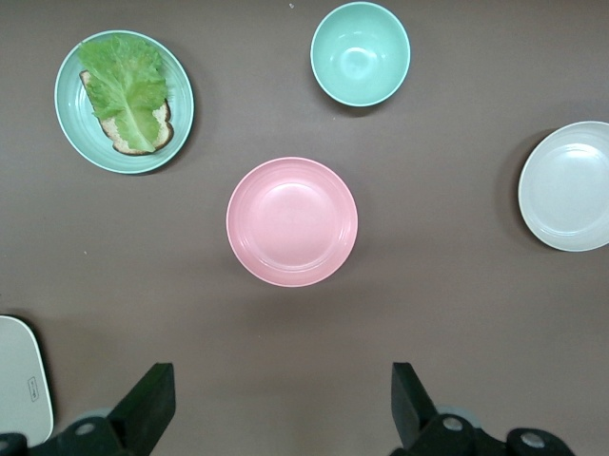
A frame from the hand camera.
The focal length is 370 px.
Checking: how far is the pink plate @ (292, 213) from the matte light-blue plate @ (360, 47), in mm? 263 mm
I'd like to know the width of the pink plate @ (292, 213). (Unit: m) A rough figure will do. 0.20 m
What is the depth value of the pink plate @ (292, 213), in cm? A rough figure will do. 58 cm
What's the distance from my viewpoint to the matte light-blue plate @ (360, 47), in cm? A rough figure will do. 53 cm
